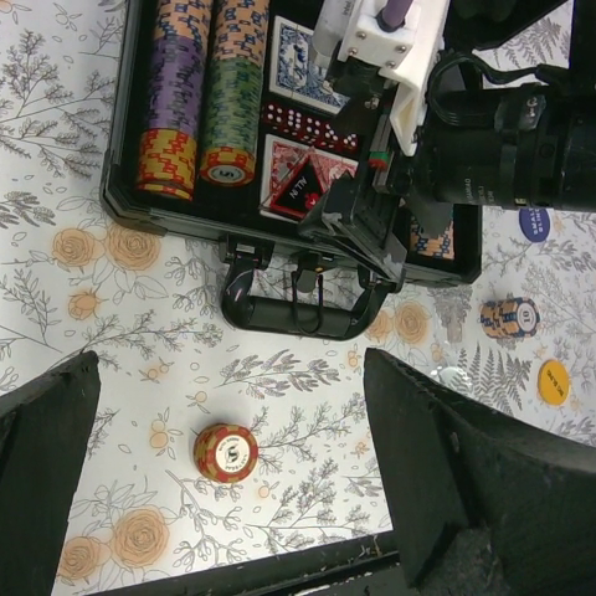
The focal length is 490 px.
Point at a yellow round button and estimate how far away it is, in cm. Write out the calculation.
Pixel: (553, 379)
Opposite edges: (553, 360), (553, 404)
Apparent size = 404 − 360 = 44 px
True size ≈ 4.7 cm
Depth = focal length × true size ÷ apparent size = 490 × 4.7 ÷ 44 = 52.3 cm
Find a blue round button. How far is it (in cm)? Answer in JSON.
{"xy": [535, 222], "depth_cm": 53.3}
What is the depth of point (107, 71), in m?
0.349
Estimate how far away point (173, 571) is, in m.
0.335
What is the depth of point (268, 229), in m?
0.340
